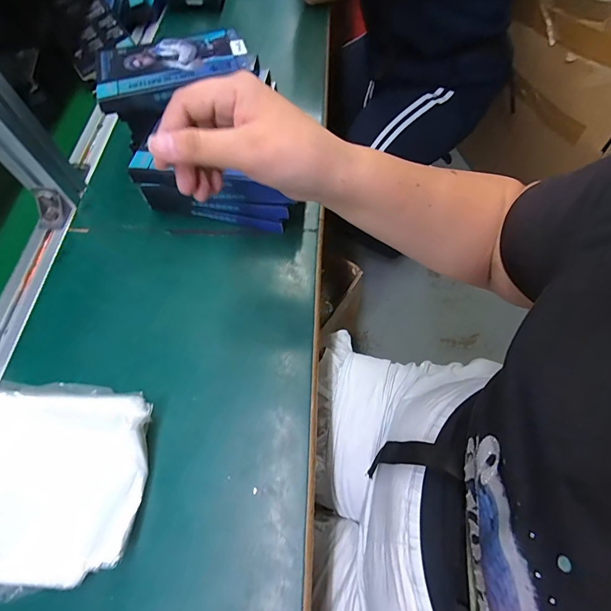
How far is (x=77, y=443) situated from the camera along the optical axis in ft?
0.971

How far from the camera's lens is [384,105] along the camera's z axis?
0.956 metres

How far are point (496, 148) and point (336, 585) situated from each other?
1122 millimetres

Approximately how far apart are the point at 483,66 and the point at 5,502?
3.499 feet

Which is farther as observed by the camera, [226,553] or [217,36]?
[217,36]

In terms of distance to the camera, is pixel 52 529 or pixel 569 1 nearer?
pixel 52 529

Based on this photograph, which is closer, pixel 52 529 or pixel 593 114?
pixel 52 529

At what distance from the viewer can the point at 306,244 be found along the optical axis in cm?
39.9

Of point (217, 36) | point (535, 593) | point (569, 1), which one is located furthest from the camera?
point (569, 1)

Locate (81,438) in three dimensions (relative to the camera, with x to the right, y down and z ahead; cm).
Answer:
(-18.6, 11.1, 29.7)

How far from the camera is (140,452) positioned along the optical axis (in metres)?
0.288

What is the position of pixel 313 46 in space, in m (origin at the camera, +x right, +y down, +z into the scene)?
(0.015, -0.481, 0.662)

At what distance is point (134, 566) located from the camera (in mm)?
267

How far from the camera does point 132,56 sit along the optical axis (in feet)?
1.307

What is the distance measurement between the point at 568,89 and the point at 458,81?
1.000ft

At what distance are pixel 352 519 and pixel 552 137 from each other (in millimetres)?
1052

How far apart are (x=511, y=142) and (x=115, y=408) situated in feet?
3.834

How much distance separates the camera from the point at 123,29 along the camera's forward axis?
546 millimetres

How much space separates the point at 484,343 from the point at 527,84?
27.85 inches

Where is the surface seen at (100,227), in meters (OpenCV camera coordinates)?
(-0.242, -0.092, 0.422)

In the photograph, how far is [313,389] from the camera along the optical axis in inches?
12.81

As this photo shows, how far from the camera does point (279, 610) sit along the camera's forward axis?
254 mm

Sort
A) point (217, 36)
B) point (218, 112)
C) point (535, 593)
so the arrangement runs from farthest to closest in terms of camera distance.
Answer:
point (217, 36) > point (218, 112) > point (535, 593)
